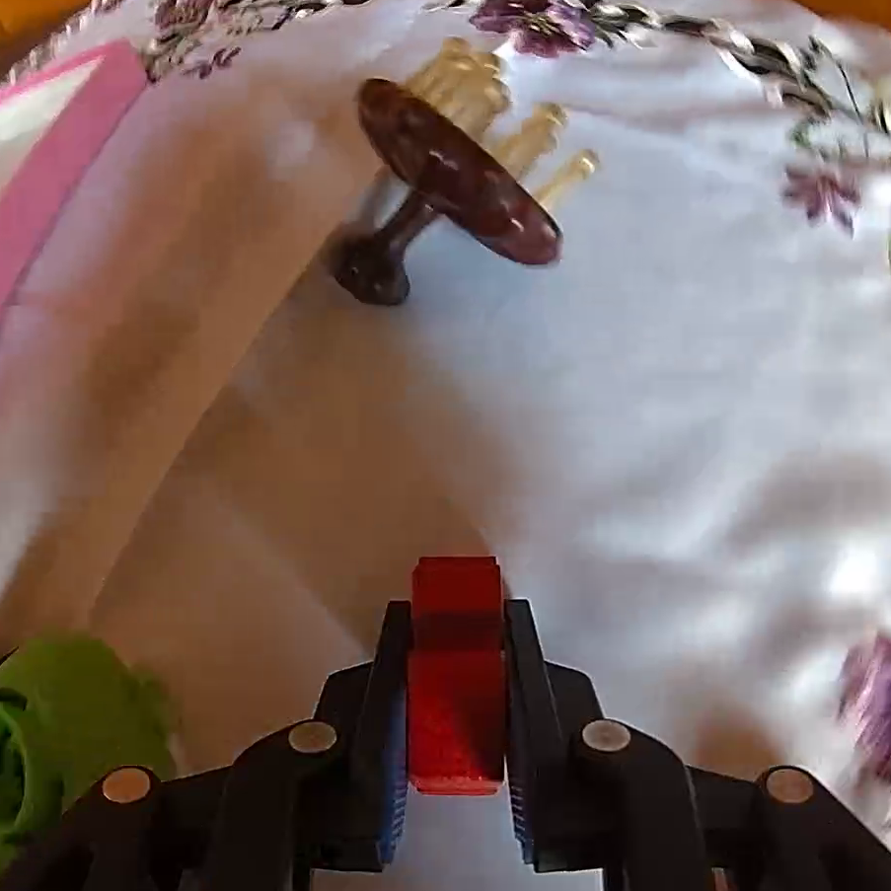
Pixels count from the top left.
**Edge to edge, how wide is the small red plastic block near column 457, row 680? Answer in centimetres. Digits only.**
1.7

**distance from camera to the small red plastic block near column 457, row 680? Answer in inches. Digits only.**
3.8

